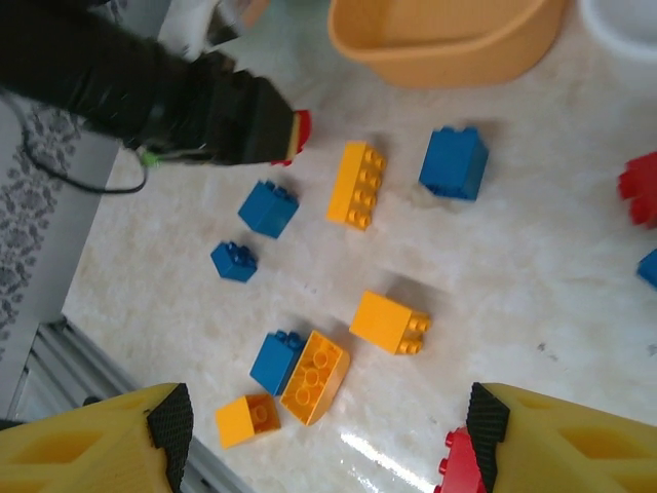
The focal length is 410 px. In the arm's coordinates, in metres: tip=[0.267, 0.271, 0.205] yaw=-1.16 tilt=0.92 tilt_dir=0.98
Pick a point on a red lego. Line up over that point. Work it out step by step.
Red lego: pixel (642, 185)
Spot straight below the gripper: (512, 381)
Offset right in the picture: about 0.080 m
Offset up in the picture: about 0.097 m
Picture right, in the arm's axes = (cos(yaw), sin(yaw)) = (cos(-1.16), sin(-1.16)) = (0.399, -0.917)
Picture up, in the arm's axes = (-sin(yaw), cos(yaw)) = (0.917, 0.399)
Move = offset right * picture right + offset up * picture up = 0.080 * (0.399, -0.917) + 0.097 * (0.917, 0.399) = (0.121, -0.035) m
New position = tip + move = (0.267, 0.271) + (0.121, -0.035) = (0.388, 0.236) m
Distance to move = sqrt(0.121^2 + (-0.035)^2) = 0.126 m
Already lined up (within 0.02 m)? 0.126 >= 0.02, so no
